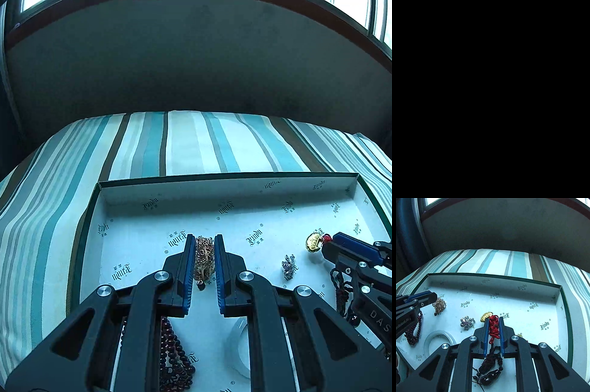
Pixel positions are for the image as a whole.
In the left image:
### Is it the case that the shallow white box lid @ (157, 229) is closer to the camera than the point at (339, 269)?
no

### Is it the case that the gold ingot pendant @ (314, 242) is closer to the camera than the striped cushion @ (174, 141)?
yes

### Is it the case that the point at (340, 295) is closer to the camera than the point at (213, 36)?
yes

### Is it the case that the point at (159, 152) is closer to the camera than the silver flower brooch @ (288, 266)?
no

